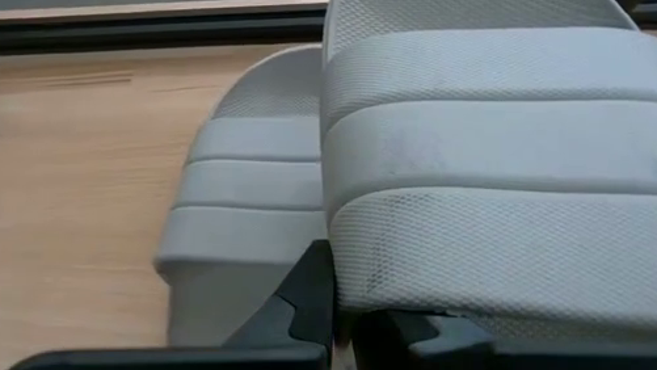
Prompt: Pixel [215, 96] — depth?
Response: Approximately 289 millimetres.

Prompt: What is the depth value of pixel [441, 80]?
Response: It's 96 millimetres away.

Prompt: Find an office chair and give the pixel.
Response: The camera can't see the office chair from here.

